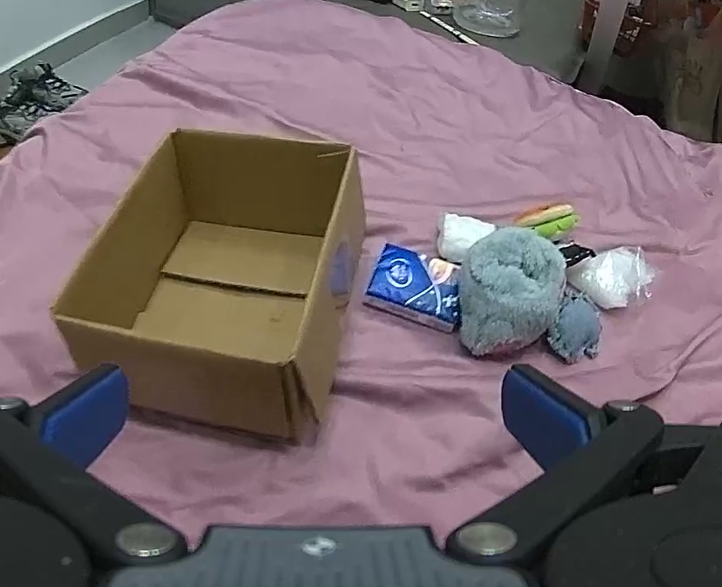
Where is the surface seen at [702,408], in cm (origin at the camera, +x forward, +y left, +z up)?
(40.1, -27.1, -9.7)

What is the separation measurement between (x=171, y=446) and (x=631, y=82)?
1.103 m

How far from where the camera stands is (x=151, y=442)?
0.351 m

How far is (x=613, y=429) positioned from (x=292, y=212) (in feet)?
1.295

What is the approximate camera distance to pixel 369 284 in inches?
17.68

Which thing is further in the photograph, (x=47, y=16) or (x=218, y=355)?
(x=47, y=16)

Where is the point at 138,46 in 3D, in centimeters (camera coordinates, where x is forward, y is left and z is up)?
(153.7, 66.1, 73.1)

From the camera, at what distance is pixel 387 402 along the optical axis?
381 millimetres

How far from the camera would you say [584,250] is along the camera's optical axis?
0.451m

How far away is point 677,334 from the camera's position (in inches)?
17.82

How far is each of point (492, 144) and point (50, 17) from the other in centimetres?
136.9

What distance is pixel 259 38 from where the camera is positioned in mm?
693

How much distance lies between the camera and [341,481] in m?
0.339

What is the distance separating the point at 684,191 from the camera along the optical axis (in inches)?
22.89

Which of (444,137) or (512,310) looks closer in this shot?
(512,310)

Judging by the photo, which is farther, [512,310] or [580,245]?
[580,245]

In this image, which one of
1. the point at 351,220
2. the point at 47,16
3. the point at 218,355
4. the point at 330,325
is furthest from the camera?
the point at 47,16

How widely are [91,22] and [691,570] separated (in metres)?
1.823

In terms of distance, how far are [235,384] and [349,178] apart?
165 millimetres

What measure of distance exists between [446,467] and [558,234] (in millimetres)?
218

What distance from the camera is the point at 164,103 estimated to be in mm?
590

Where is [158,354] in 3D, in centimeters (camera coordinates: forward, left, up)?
(30.2, 10.9, -3.5)

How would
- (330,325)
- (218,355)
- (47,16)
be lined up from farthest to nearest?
(47,16), (330,325), (218,355)
